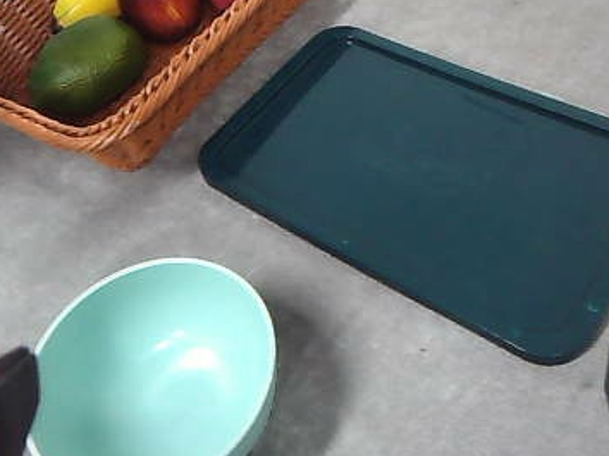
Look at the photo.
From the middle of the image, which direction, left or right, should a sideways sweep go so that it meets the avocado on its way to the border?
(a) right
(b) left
(b)
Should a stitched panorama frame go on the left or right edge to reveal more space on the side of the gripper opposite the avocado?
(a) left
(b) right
(b)
